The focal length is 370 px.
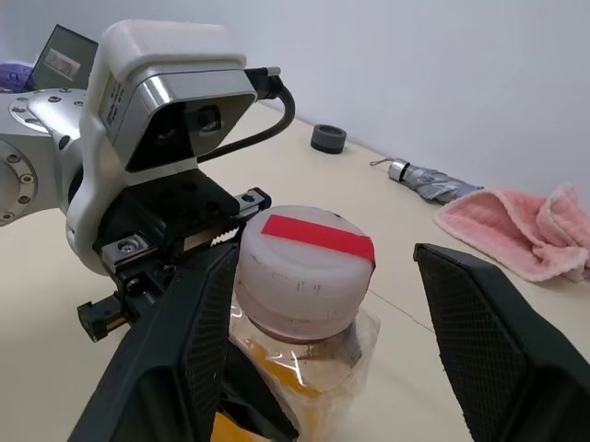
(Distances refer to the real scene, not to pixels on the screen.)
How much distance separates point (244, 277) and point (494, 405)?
2.80 inches

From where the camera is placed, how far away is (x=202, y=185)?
17.1 cm

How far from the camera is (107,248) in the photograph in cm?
14.2

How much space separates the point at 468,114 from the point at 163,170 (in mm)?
602

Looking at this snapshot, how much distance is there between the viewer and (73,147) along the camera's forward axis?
17.8cm

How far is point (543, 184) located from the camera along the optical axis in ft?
1.908

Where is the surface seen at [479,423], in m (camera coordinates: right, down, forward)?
(0.037, 0.039, 0.070)

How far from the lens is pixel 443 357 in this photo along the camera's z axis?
8.6cm

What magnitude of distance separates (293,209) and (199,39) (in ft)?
0.215

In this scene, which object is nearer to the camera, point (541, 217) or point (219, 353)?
point (219, 353)

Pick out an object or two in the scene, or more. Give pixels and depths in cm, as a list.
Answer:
- cap [304,274]: 10.3 cm

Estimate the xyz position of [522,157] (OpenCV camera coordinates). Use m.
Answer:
(0.377, -0.105, 0.588)

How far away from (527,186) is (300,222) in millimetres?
621

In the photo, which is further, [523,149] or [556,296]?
[523,149]

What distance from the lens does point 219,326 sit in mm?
80

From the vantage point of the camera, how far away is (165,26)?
0.378 ft

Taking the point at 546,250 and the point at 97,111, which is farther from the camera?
the point at 546,250

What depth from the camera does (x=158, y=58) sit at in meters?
0.109
